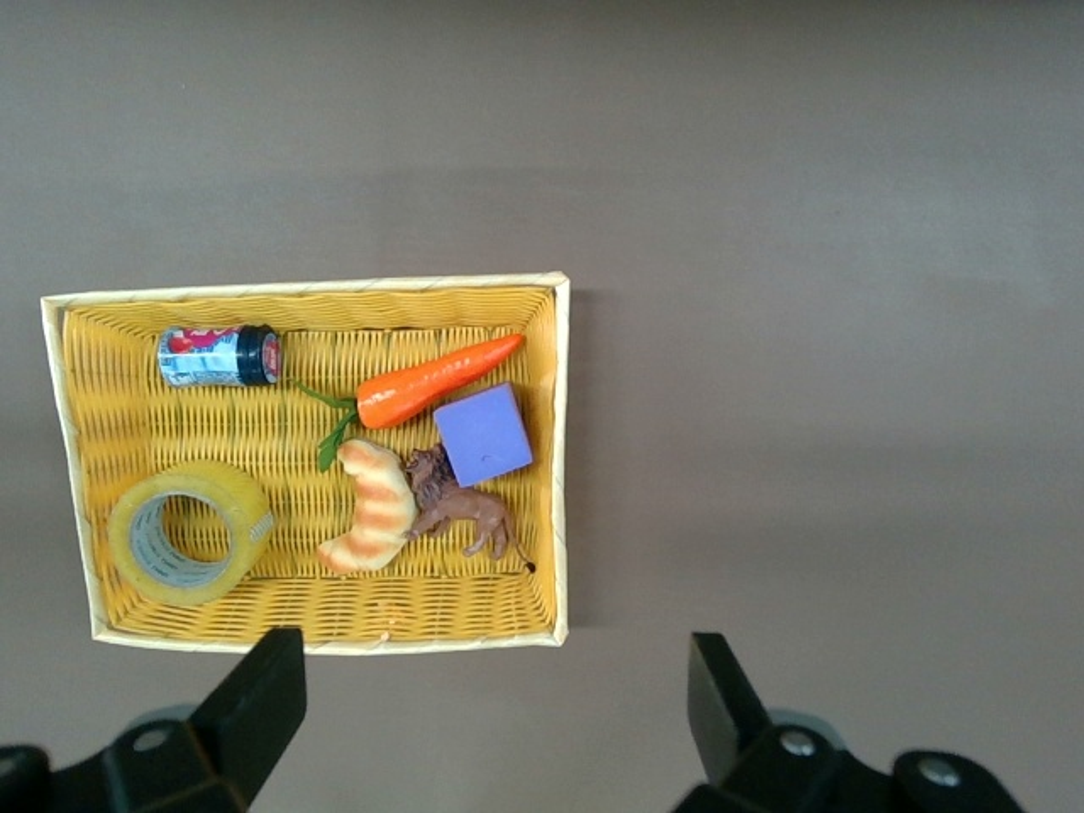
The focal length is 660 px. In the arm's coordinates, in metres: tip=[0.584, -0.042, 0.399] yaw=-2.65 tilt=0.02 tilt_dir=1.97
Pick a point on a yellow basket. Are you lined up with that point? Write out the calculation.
Yellow basket: at (437, 600)
Where the gripper would land: (529, 421)
Gap right in the image ≈ -0.080 m
Gap up in the image ≈ -0.156 m
Image right, in the arm's axes = (cos(yaw), sin(yaw)) = (cos(-2.65), sin(-2.65)) = (-0.882, -0.472)
Image up, in the arm's axes = (-sin(yaw), cos(yaw)) = (0.472, -0.882)
Move = gap right × image right + gap up × image up = -0.080 × (-0.882, -0.472) + (-0.156) × (0.472, -0.882) = (-0.003, 0.175) m
Target = tip + move = (0.584, -0.042) + (-0.003, 0.175) = (0.581, 0.133) m
Distance to move = √((-0.003)² + 0.175²) = 0.175 m
Lined up (within 0.02 m)? 0.175 ≥ 0.02, so no
